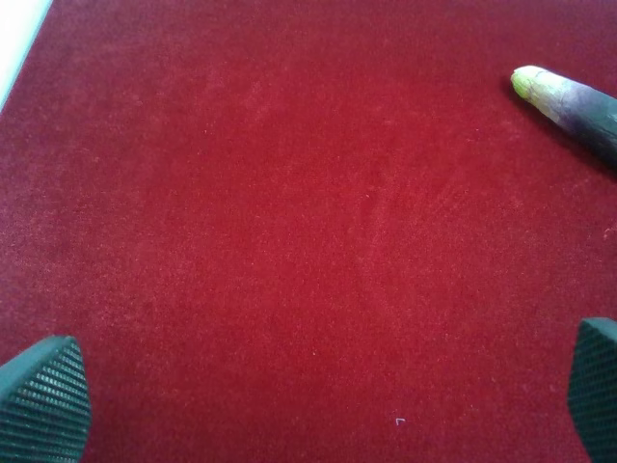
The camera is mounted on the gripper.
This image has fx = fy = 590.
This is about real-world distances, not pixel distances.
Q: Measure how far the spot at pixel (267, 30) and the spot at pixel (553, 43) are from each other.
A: It's about 26.9 centimetres.
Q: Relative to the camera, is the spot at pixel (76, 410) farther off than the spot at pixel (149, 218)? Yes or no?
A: No
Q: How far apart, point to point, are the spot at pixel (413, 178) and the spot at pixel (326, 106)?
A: approx 10.1 centimetres
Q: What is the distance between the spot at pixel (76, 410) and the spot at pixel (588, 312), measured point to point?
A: That's roughly 36.9 centimetres.
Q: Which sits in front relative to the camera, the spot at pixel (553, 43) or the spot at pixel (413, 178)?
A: Pretty sure it's the spot at pixel (413, 178).
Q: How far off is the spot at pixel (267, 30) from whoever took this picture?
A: I'd say 55.0 centimetres.
